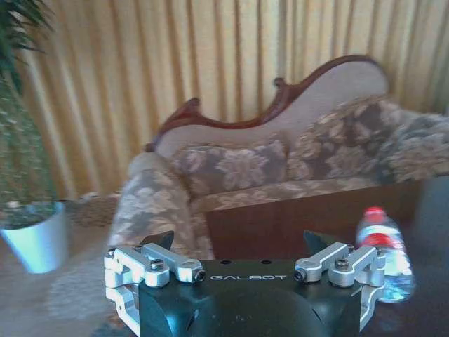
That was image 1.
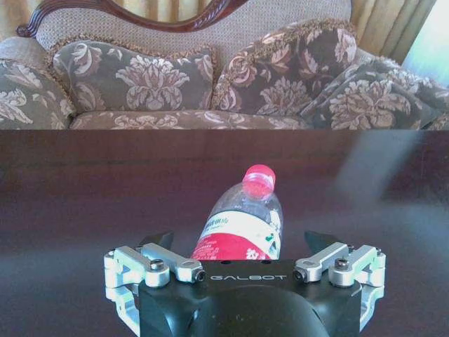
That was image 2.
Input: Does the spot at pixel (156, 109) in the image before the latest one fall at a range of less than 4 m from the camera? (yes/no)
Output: yes
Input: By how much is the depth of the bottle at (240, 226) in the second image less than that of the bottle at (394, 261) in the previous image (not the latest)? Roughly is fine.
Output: 0.2 m
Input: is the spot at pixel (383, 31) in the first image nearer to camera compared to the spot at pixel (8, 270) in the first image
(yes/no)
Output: no
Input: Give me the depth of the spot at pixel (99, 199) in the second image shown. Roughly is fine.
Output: 0.3 m
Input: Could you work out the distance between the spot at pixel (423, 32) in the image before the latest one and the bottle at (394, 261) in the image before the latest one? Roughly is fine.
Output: 2.9 m
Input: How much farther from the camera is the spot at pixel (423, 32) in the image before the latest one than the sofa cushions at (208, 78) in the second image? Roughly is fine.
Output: 1.1 m
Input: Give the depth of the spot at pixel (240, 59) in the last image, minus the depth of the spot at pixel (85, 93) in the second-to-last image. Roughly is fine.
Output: -0.7 m
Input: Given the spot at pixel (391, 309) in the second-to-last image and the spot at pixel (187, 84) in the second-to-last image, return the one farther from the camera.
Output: the spot at pixel (187, 84) in the second-to-last image
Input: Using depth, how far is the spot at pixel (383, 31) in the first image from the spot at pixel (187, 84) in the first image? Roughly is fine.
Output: 1.7 m
